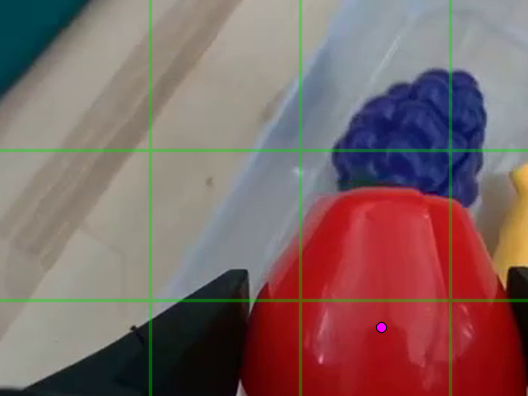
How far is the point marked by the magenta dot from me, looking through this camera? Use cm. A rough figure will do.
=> 8 cm
